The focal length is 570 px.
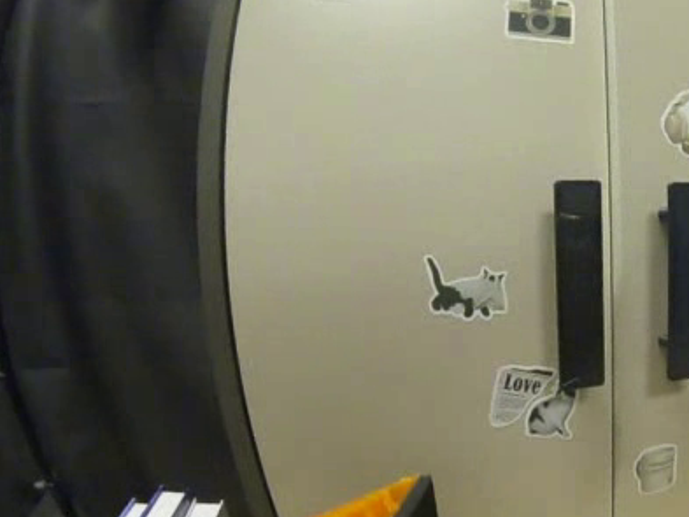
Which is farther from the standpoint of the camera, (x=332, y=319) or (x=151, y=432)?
(x=151, y=432)

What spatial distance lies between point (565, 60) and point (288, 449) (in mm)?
321

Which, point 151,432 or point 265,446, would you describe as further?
point 151,432

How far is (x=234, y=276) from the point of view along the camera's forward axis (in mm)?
333

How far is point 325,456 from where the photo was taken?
1.106 feet

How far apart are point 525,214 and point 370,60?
0.138m

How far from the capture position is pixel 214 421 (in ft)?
2.434

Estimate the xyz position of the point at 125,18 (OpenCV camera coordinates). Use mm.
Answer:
(-337, -349, 675)

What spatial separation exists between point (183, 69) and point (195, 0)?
0.105m

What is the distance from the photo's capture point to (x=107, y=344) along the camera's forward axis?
2.399 ft

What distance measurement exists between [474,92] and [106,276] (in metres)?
0.596

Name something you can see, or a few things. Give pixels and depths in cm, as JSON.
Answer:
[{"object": "closed cabinet", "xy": [437, 127], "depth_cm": 31.1}]

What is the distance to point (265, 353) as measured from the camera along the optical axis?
335mm

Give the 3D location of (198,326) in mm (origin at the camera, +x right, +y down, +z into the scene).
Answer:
(-199, 99, 728)

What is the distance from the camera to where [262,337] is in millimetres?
334

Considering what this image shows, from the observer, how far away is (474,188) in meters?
0.311

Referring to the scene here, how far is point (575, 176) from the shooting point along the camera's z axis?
303 millimetres
